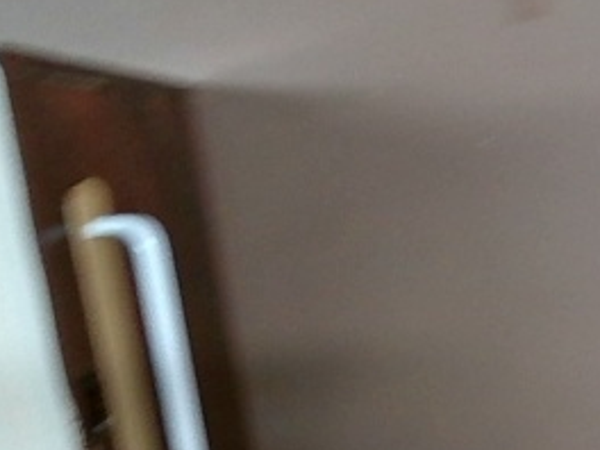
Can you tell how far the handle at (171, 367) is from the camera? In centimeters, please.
51
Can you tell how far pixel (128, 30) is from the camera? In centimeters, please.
64
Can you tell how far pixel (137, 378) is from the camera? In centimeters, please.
50
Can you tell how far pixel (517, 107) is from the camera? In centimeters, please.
56
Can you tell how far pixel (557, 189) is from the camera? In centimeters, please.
56
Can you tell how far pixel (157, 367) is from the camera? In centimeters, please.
52
